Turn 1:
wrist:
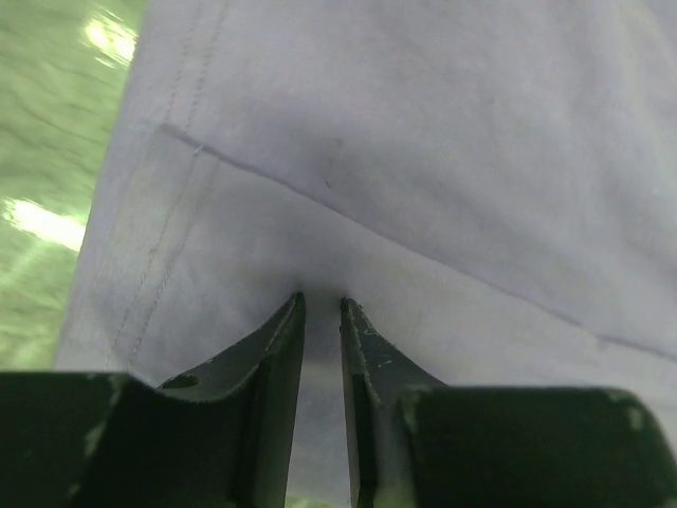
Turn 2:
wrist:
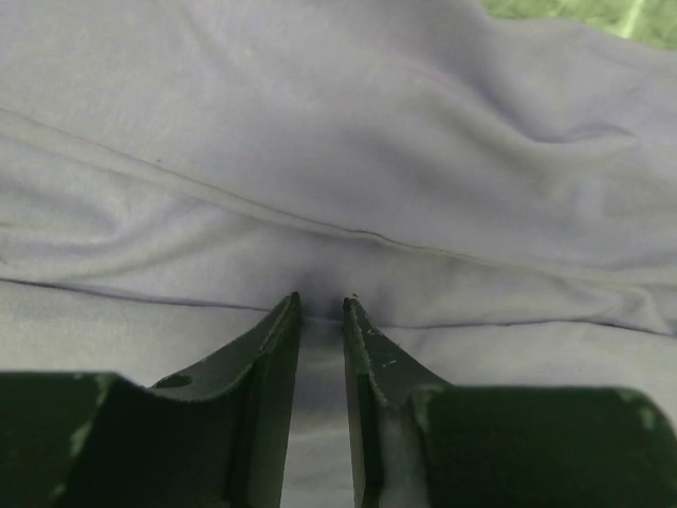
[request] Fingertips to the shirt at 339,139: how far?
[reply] 5.9 centimetres.
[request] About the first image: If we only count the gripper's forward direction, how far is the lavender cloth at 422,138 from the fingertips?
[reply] 4.3 centimetres.
